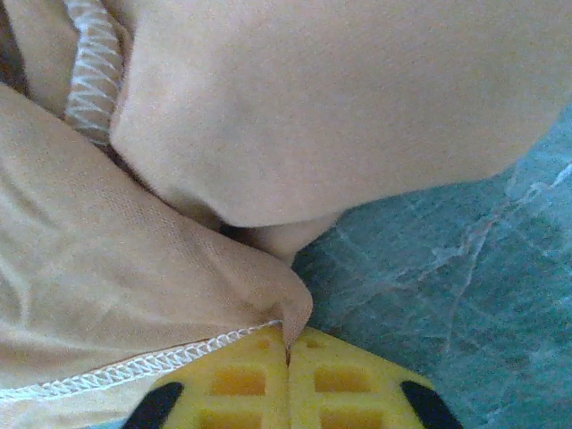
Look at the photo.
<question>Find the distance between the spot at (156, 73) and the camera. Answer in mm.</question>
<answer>68</answer>
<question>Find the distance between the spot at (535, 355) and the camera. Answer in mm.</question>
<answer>75</answer>
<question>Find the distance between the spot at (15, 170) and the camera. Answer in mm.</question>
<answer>71</answer>
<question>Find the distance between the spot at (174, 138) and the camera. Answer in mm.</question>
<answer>69</answer>
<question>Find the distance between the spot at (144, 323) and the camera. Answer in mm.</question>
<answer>88</answer>
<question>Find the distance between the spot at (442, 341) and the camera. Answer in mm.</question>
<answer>82</answer>
